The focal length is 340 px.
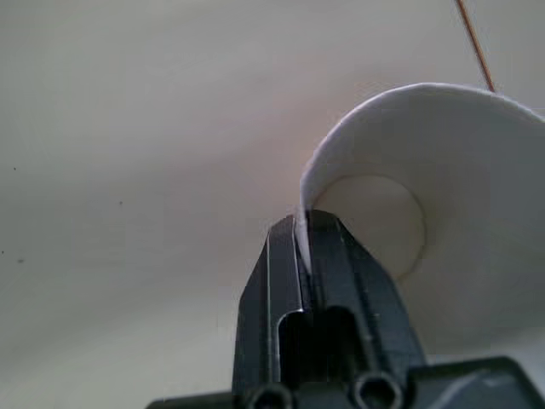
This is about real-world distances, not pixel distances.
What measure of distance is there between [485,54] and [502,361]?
0.501ft

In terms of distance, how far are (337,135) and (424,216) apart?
0.068 metres

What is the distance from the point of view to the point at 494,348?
0.089m

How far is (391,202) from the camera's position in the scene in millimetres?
125

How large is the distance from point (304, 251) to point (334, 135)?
27 millimetres

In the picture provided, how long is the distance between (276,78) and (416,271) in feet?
0.299

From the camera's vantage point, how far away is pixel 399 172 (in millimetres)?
118

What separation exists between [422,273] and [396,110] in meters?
0.068

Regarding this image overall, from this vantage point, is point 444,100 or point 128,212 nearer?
point 444,100

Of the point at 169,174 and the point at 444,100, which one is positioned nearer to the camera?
the point at 444,100

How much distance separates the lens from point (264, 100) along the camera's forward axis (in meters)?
0.133

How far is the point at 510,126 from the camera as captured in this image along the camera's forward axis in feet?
0.254

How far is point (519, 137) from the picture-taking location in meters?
0.078

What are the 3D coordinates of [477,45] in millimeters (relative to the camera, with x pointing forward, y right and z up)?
(153, 96, 73)

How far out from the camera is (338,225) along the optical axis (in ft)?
0.251

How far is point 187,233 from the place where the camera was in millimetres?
129

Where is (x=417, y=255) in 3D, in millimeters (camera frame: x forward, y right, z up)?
(127, 56, -19)

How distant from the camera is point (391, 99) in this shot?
73mm

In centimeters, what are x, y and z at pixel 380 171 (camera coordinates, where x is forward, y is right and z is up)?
(12.0, 4.0, 1.2)

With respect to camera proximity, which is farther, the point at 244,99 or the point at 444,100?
the point at 244,99

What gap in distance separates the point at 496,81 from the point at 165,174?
0.154 metres
